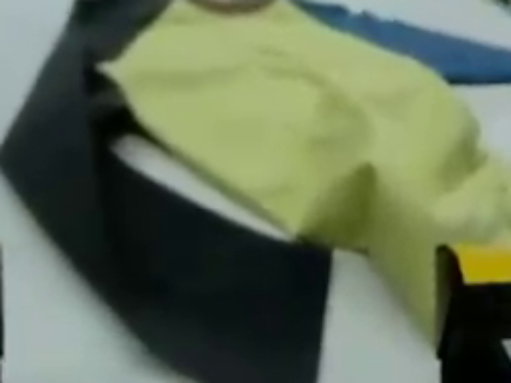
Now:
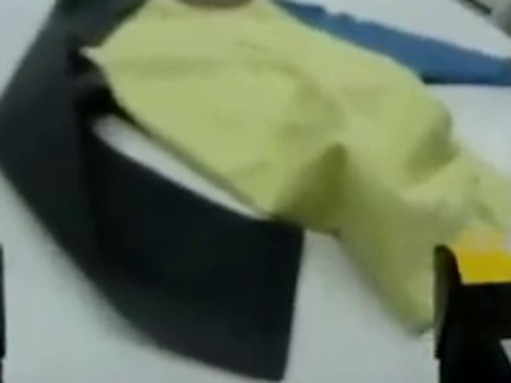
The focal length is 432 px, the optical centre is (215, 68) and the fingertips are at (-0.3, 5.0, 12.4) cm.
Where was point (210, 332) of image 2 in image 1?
[235, 360]
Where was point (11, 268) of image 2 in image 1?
[13, 273]
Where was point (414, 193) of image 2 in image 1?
[444, 207]
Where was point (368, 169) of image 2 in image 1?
[397, 185]
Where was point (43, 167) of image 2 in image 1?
[58, 186]
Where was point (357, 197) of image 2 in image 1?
[387, 214]
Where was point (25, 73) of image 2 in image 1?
[40, 91]
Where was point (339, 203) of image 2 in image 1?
[368, 221]
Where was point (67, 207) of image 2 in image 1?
[84, 229]
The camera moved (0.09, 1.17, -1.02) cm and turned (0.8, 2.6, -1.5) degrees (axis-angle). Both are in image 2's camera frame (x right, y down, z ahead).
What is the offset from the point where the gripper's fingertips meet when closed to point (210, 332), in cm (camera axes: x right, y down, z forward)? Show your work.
Same point in image 1: (235, 360)
Lens distortion: too large to triangulate
Depth: about 15.6 cm
Right of the camera: about -0.2 cm
Down from the camera: about 11.0 cm
From the fingertips = (right, down, depth) - fingertips = (-0.2, 11.0, 15.6) - (-0.3, 5.0, 12.4) = (0.1, 6.0, 3.2) cm
Would closing now pinch that exact spot? no
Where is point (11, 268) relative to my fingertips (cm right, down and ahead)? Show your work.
Same point in image 1: (13, 273)
Lens distortion: too large to triangulate
Depth: about 16.1 cm
Right of the camera: about -9.1 cm
Down from the camera: about 8.9 cm
From the fingertips = (right, down, depth) - fingertips = (-9.1, 8.9, 16.1) - (-0.3, 5.0, 12.4) = (-8.8, 3.9, 3.7) cm
Would closing now pinch that exact spot? no
